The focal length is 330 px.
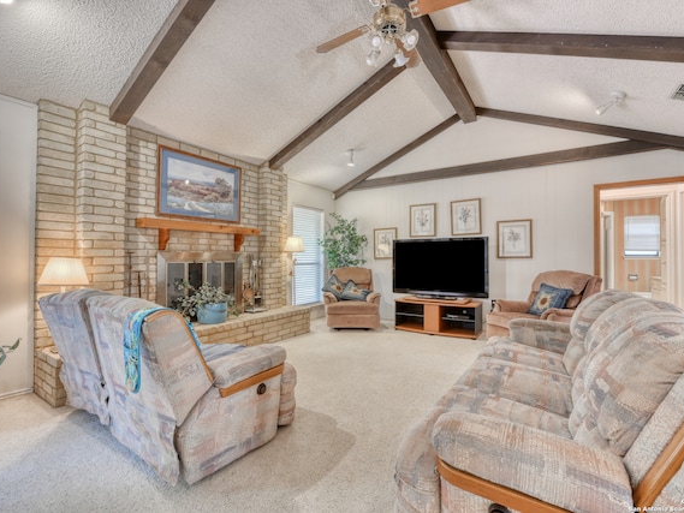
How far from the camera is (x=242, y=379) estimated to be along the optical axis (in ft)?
5.89

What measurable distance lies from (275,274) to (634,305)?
14.1 ft

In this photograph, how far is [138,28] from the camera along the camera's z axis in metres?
2.53

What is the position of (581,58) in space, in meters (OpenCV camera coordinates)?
(2.05, -1.69, 2.82)

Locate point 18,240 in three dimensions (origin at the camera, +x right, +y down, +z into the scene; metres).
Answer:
(-2.71, -0.13, 2.84)

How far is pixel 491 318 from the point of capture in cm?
402

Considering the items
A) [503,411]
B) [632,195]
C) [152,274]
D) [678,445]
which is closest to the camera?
[678,445]

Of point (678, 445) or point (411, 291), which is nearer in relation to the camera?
point (678, 445)

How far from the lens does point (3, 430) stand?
222cm

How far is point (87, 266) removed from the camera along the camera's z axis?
121 inches

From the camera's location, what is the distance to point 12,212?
2.81 meters

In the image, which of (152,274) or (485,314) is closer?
(152,274)

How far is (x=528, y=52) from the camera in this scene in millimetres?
2799

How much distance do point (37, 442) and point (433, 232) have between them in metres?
5.07

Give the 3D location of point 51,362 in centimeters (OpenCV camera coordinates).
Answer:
(-225, 82, 261)

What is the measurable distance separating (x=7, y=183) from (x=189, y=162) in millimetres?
1687

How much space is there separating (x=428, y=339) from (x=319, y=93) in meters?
3.42

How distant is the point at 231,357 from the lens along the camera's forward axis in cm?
189

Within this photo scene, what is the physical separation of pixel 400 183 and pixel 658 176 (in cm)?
337

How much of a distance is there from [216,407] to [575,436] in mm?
1562

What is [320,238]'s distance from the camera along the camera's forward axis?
6.26m

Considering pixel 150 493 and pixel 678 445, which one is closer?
pixel 678 445

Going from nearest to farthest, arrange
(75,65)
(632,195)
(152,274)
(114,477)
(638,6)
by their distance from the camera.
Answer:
(114,477), (638,6), (75,65), (152,274), (632,195)
